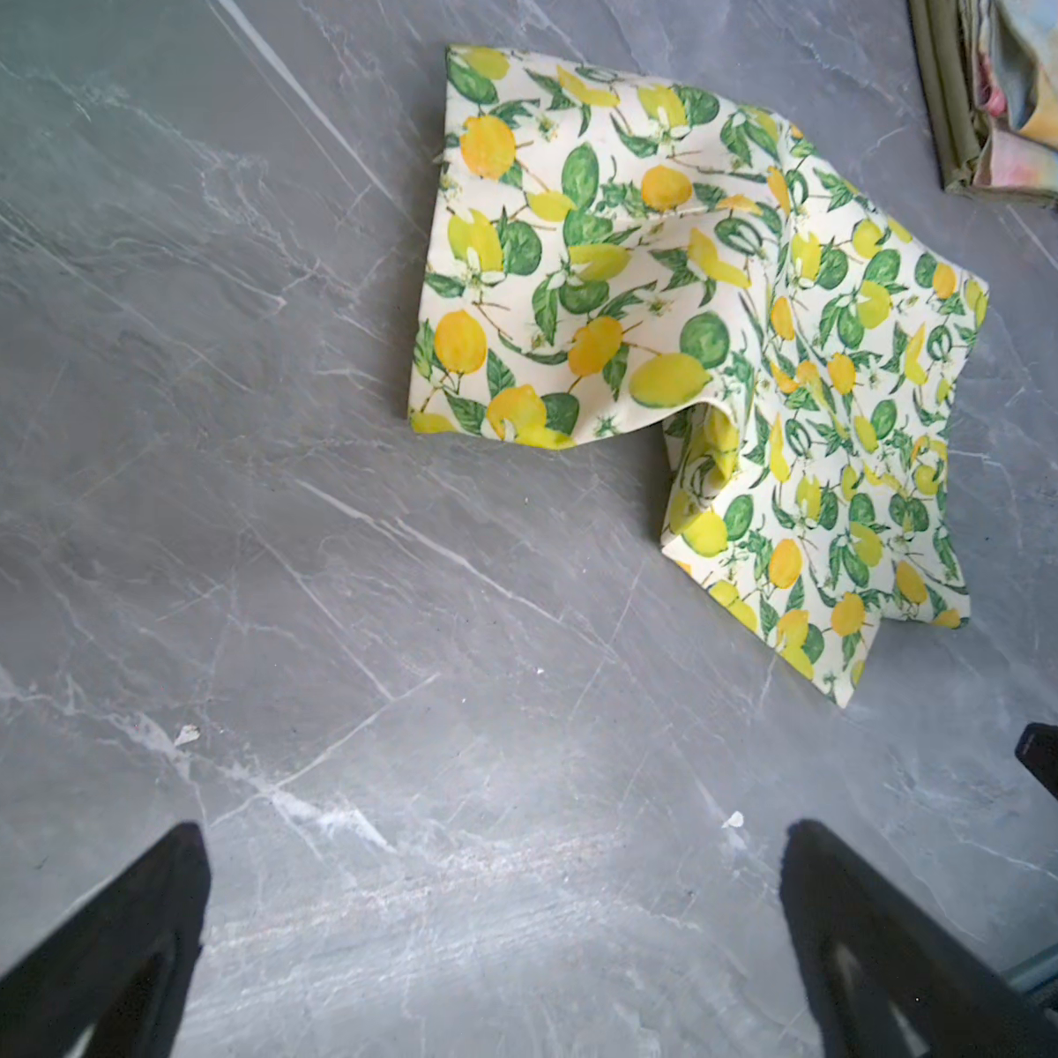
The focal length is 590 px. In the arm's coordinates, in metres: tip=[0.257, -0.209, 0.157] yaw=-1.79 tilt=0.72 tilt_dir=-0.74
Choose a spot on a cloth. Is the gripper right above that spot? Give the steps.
Cloth: pixel (665, 273)
Going straight down, the gripper lands at: (342, 718)
Gap right in the picture ≈ 0.103 m
Gap up in the picture ≈ 0.155 m
Picture right, in the arm's axes = (cos(yaw), sin(yaw)) = (cos(-1.79), sin(-1.79)) = (-0.217, -0.976)
Picture up, in the arm's axes = (-sin(yaw), cos(yaw)) = (0.976, -0.217)
Move = gap right * picture right + gap up * picture up = 0.103 * (-0.217, -0.976) + 0.155 * (0.976, -0.217) = (0.129, -0.134) m
Goal = tip + move = (0.257, -0.209) + (0.129, -0.134) = (0.386, -0.343) m
Distance to move = sqrt(0.129^2 + (-0.134)^2) = 0.186 m
Lined up (within 0.02 m)? 0.186 >= 0.02, so no
